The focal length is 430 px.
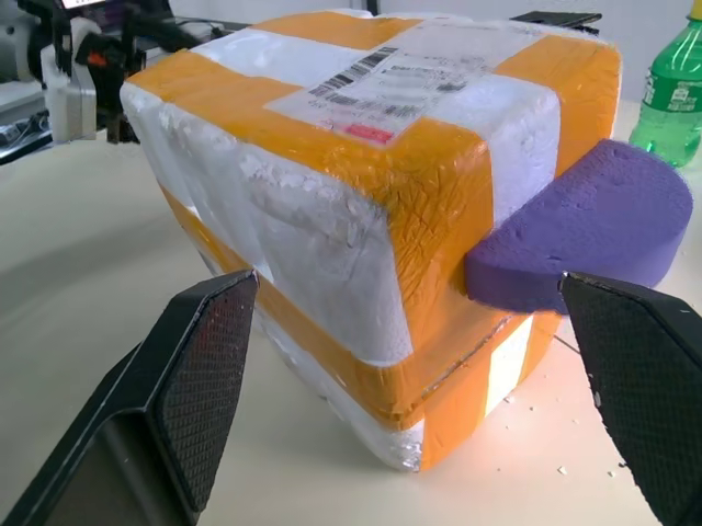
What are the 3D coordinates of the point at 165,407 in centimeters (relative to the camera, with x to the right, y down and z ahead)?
(-2.5, 2.0, 5.9)

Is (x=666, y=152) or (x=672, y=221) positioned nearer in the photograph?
(x=672, y=221)

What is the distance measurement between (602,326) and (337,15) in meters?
0.200

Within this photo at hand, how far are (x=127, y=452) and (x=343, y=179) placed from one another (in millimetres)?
73

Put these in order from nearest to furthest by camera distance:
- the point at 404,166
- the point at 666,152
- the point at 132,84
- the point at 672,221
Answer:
the point at 404,166
the point at 672,221
the point at 132,84
the point at 666,152

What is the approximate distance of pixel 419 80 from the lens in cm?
14.5

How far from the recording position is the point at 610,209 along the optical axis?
0.454 ft

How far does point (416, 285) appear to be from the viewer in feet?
0.389

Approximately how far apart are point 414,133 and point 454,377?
0.107 metres

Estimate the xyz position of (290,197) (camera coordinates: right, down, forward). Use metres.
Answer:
(-0.015, -0.017, 0.118)

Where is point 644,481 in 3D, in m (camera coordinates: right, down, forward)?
(0.050, 0.037, 0.072)

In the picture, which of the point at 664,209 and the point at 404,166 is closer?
the point at 404,166

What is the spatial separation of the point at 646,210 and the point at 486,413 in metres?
0.160

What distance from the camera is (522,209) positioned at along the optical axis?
141 mm

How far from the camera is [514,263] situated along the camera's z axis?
0.124 metres

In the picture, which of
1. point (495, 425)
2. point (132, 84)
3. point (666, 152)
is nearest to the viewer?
point (132, 84)

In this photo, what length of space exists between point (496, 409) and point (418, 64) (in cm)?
21.2

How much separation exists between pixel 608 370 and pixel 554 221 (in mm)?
64

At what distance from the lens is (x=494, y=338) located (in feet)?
0.625

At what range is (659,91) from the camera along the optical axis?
1.313 feet

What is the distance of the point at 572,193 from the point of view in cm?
14.5

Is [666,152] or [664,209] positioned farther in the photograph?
[666,152]

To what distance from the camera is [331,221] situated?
0.356 ft
